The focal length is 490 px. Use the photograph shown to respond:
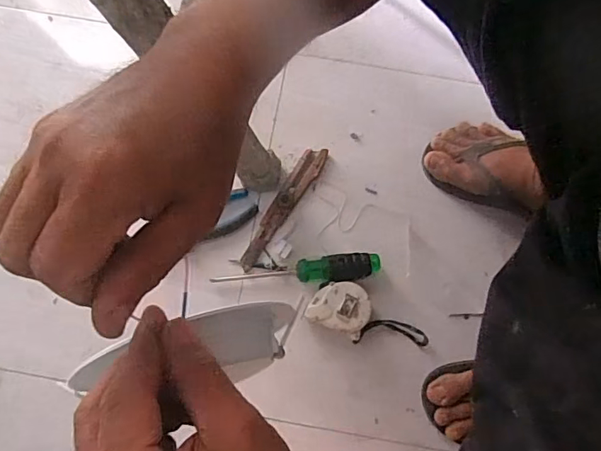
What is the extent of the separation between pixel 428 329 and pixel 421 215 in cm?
15.0

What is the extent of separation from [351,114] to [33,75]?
461 mm

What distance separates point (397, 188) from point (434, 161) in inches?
2.35

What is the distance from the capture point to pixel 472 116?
2.305ft

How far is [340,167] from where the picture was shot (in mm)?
679

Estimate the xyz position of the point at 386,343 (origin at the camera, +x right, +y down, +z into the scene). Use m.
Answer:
(0.111, 0.152, 0.635)

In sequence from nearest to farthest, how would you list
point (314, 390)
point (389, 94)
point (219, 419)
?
point (219, 419) < point (314, 390) < point (389, 94)

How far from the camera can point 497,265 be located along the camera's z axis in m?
0.645

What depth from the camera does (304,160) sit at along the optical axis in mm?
670

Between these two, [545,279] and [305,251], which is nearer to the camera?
[545,279]

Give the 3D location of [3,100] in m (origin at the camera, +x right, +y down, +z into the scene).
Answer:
(-0.423, -0.178, 0.702)

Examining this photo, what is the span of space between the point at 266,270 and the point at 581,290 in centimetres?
37.1

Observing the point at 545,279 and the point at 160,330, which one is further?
the point at 545,279

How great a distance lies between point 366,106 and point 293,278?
266 mm

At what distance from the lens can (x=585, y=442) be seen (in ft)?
0.990

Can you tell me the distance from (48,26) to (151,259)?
67.9 cm

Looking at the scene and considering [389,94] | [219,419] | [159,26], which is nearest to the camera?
[219,419]

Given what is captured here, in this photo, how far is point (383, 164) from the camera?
2.250ft

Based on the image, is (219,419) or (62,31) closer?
(219,419)

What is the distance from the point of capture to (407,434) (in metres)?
0.605

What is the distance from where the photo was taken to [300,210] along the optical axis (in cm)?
66.3

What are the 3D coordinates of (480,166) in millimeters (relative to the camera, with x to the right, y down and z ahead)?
(233, -76, 638)

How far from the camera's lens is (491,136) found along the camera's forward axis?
656mm
